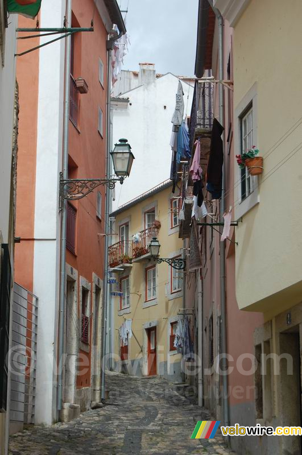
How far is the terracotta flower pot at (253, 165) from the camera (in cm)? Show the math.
Edge pixels: (254, 157), (254, 176)
Actual size ≈ 22.3 cm
Apparent size = 176 - 157 = 19 px
Focal length ≈ 780 px
Depth = focal length * actual size / apparent size = 780 * 22.3 / 19 = 915.5 cm
